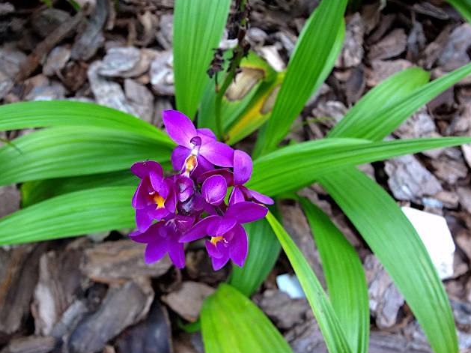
check: width of the orchid flower cluster at pixel <196, 197> < 11 cm?
yes

Tell me the width of the purple orchid flower at pixel <227, 233> in the real world. Use centimeters.
4 cm

The purple petal at pixel <239, 246> length (centimeters)?
2 cm

